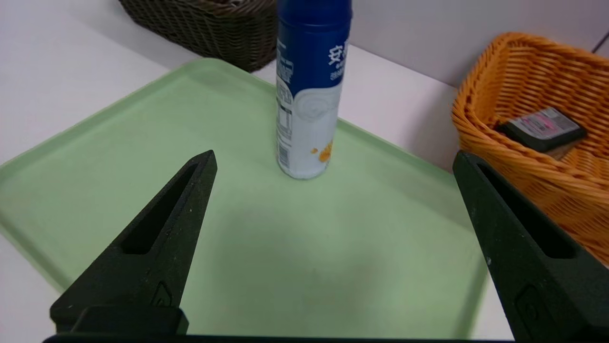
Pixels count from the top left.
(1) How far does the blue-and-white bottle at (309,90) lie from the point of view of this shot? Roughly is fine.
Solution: 21 cm.
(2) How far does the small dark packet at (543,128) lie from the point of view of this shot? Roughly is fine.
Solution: 28 cm.
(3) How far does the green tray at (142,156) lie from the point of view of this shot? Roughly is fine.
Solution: 30 cm.
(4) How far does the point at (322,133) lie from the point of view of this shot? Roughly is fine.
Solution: 25 cm.
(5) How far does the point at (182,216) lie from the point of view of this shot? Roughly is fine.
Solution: 8 cm.
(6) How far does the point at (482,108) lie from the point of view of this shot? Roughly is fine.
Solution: 31 cm.
